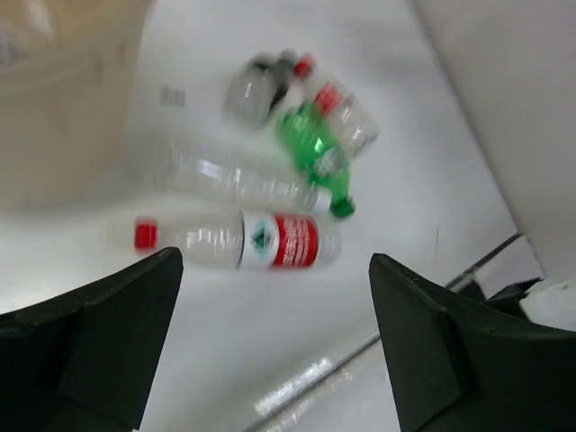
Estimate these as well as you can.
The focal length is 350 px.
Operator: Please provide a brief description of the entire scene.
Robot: Several plastic bottles, most of them clear, lie on a pale, smooth surface in front of a dark two-fingered gripper. Part of a beige container is visible at the upper left, and a light-coloured surface rises along the right side.
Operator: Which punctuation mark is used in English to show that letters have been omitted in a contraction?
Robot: The apostrophe
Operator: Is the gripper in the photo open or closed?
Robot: The gripper is open.
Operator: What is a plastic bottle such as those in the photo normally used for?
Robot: It is normally used for holding a drink or another liquid.
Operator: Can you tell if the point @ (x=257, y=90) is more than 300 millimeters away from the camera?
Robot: yep
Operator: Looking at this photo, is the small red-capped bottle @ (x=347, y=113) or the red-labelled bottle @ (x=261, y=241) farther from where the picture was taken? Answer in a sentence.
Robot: My answer is the small red-capped bottle.
